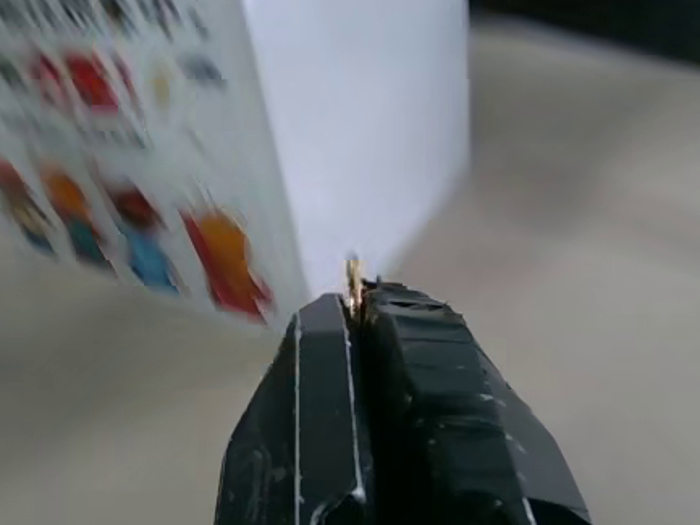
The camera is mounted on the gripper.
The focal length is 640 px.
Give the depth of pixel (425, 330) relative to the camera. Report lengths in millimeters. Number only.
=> 78
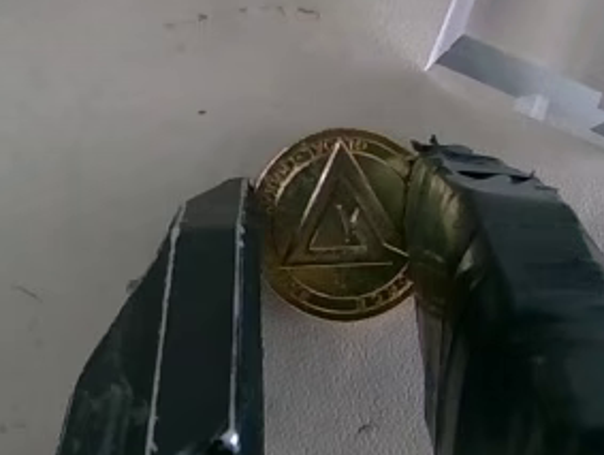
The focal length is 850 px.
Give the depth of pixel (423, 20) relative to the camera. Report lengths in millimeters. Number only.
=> 105
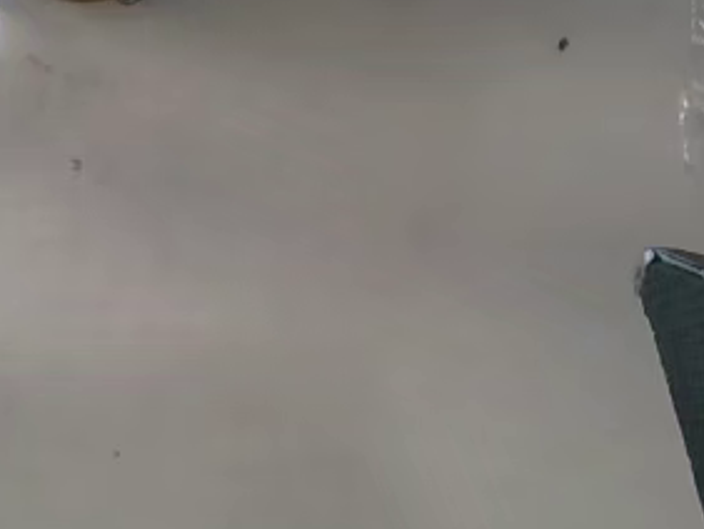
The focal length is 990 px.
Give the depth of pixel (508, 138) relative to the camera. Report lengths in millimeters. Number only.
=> 197
